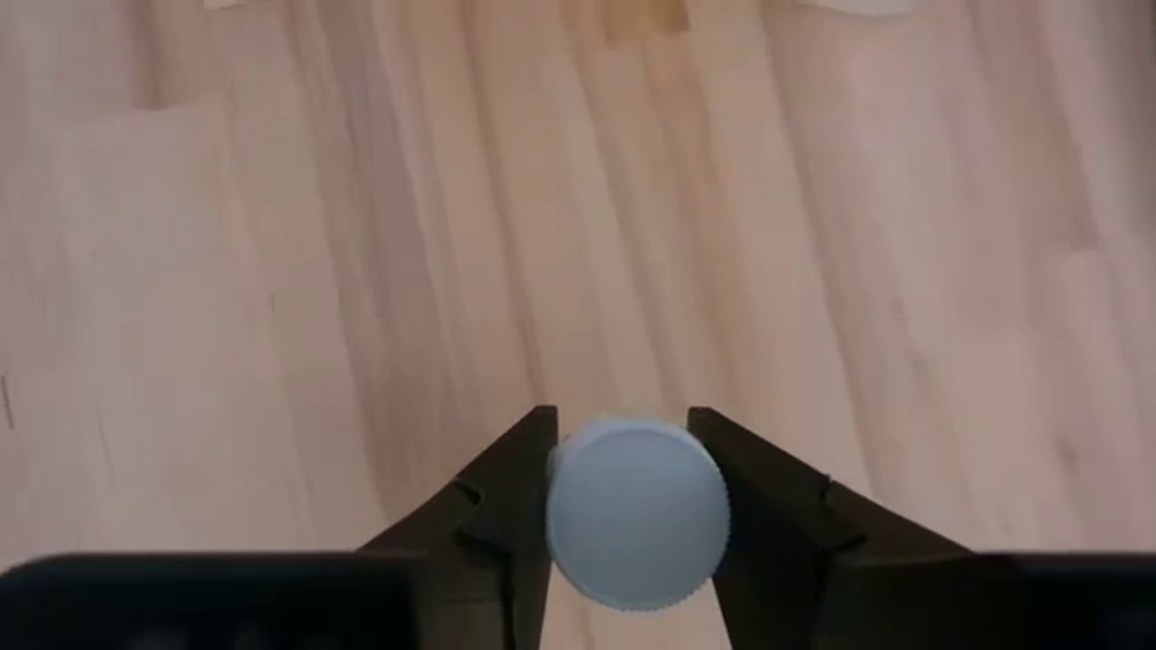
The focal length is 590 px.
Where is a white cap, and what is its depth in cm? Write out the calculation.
Pixel: (636, 502)
Edge pixels: (637, 419), (637, 609)
Size in pixels = 609 - 419 = 190 px
True size: about 2.7 cm
Depth = focal length * true size / size in pixels = 590 * 2.7 / 190 = 8.4 cm
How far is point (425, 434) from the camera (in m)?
0.169
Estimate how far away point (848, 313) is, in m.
0.181
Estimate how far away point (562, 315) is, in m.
0.173
